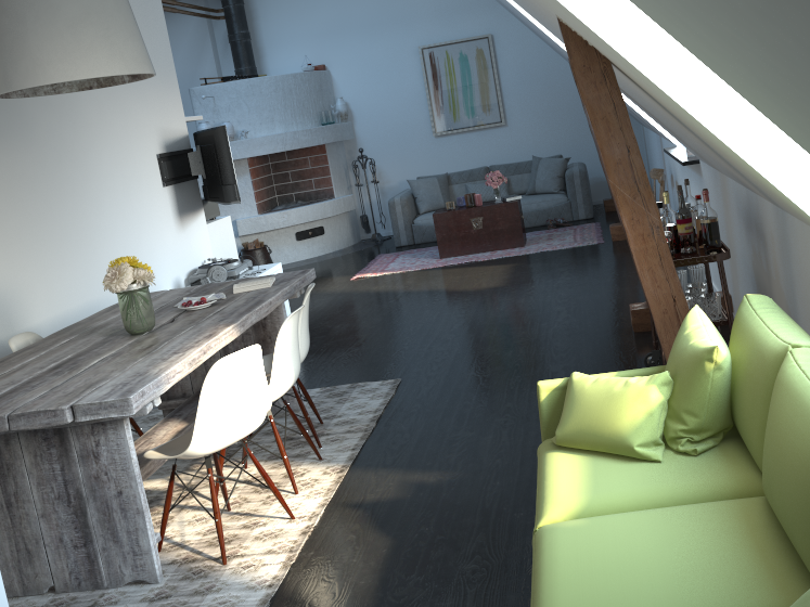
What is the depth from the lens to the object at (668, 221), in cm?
465.8
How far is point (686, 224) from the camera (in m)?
4.55
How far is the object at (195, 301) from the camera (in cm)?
514.6
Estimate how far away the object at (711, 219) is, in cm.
448.6
